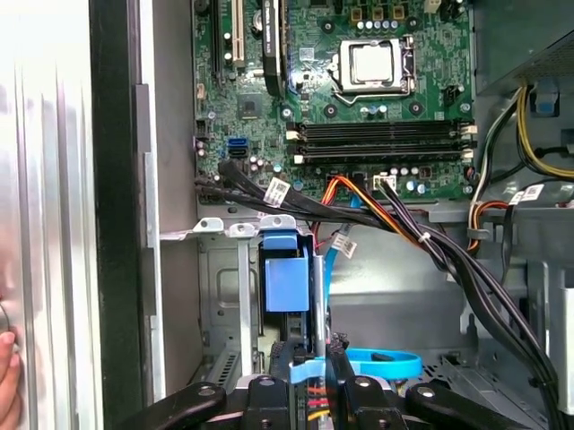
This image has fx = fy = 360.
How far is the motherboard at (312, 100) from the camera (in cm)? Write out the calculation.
Physical size ≈ 24.6 cm
Edge pixels: (195, 100), (472, 100)
Size in the image = 472 - 195 = 277 px
Distance from the camera = focal length · physical size / size in the image = 360 · 24.6 / 277 = 32.0 cm
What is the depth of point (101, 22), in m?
0.158
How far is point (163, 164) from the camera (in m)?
0.232
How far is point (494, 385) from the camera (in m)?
0.278
